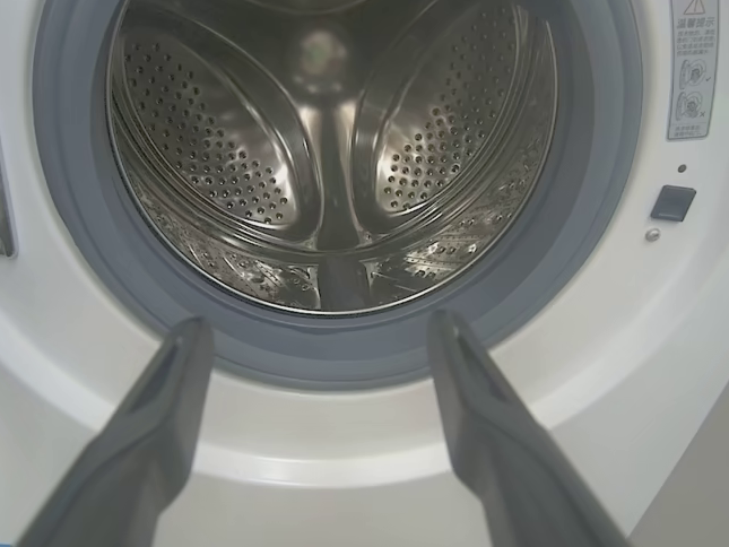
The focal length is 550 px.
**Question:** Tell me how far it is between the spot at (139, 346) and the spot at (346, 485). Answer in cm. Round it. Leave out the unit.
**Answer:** 18

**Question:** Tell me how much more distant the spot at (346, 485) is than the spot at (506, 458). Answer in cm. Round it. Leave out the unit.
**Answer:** 34

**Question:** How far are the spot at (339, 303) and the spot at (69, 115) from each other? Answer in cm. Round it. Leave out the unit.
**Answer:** 23

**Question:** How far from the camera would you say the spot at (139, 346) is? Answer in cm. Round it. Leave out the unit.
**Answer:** 35

